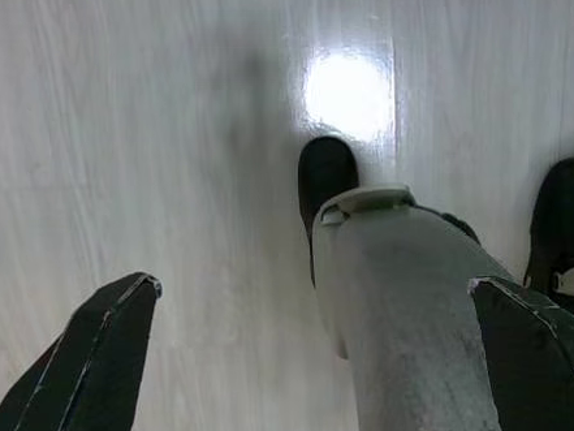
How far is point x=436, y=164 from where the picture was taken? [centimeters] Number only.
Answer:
64.8
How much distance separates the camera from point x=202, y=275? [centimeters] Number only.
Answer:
70.8
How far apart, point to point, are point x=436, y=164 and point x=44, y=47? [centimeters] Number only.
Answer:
49.6
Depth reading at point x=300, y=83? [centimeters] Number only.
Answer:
63.6
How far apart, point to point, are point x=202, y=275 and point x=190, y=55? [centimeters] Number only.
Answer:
27.9
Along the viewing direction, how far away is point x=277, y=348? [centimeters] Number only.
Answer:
72.8
